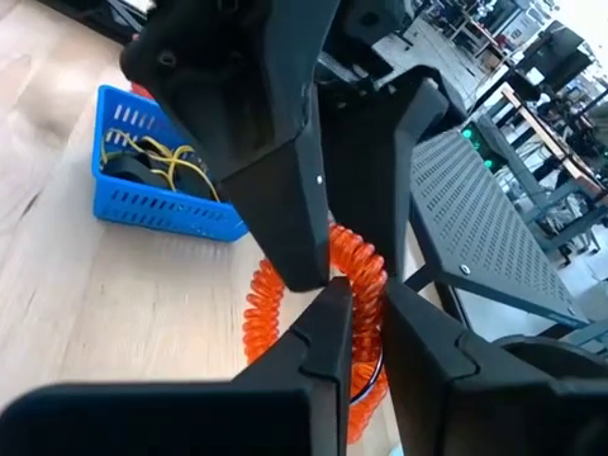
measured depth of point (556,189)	116.9 inches
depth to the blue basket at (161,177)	14.0 inches
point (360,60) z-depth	6.2 inches
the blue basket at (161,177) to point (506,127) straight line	162.6 inches
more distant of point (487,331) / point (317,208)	point (487,331)
